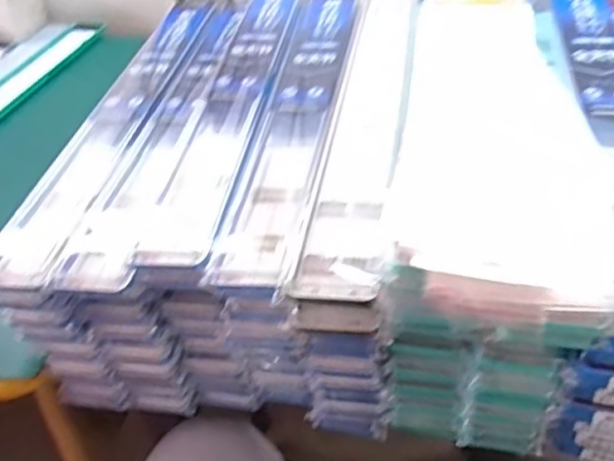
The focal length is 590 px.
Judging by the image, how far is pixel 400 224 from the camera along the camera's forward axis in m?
0.386

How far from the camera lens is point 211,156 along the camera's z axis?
0.485 meters

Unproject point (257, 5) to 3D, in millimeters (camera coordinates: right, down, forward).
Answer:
(-56, -263, 673)

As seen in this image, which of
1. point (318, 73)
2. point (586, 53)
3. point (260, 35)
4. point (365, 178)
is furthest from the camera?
point (260, 35)

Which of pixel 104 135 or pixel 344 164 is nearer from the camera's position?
pixel 344 164

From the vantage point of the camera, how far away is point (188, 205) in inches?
17.50

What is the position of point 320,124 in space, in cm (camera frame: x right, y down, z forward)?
(1.3, -9.0, 49.1)

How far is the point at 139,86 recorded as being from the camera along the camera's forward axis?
0.597 m

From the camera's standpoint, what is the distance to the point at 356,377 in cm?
46.2

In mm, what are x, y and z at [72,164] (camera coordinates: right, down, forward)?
(-201, -60, 537)

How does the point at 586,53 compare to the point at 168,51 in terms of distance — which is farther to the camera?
the point at 168,51

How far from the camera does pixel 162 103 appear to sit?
1.871 feet

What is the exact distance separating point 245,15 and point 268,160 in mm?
258

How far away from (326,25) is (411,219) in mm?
320

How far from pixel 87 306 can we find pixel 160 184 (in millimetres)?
110

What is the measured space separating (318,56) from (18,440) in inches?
44.99

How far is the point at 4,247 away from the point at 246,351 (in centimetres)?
19.5

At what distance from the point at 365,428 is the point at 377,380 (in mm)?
75

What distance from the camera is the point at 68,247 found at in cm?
44.9

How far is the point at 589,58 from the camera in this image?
0.476m

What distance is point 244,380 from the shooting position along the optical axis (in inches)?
20.27

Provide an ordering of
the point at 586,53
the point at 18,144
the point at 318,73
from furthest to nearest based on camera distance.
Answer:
the point at 18,144 → the point at 318,73 → the point at 586,53

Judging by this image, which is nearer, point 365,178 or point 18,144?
point 365,178
